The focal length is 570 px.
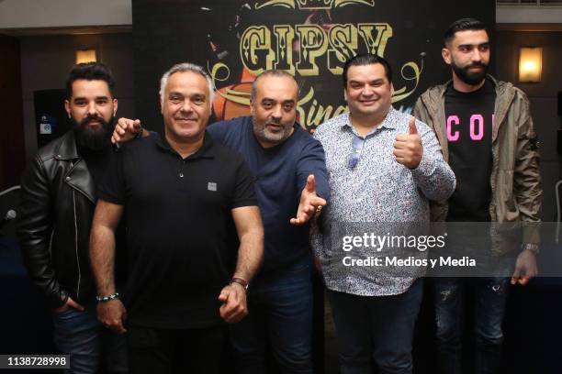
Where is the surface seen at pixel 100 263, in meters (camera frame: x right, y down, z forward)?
(-0.57, 0.24, 1.80)

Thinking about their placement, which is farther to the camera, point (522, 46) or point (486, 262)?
point (522, 46)

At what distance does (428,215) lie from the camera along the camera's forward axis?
206cm

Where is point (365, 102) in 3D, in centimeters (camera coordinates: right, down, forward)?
(30, -30, 201)

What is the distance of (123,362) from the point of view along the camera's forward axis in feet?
6.72

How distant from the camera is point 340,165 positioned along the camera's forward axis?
2.01 meters

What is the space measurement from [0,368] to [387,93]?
1.92 m

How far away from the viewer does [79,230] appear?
188 centimetres

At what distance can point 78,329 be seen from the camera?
1936mm

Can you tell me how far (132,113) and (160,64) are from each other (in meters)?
1.79

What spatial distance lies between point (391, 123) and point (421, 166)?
24 centimetres

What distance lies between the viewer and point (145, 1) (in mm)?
4625

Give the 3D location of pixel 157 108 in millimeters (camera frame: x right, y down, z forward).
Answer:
(-1005, -639, 4637)

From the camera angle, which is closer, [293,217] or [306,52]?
[293,217]

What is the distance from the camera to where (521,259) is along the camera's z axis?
2.26 meters

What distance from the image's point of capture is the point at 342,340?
82.8 inches

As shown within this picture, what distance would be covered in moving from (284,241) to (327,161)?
324 mm

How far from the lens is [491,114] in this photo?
87.7 inches

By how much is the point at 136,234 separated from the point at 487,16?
12.1 feet

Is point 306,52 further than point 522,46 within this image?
No

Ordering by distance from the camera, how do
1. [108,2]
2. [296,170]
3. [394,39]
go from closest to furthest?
[296,170] < [394,39] < [108,2]

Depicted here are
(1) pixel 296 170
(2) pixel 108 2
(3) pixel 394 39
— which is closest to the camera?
(1) pixel 296 170

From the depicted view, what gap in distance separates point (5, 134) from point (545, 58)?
5.99 m
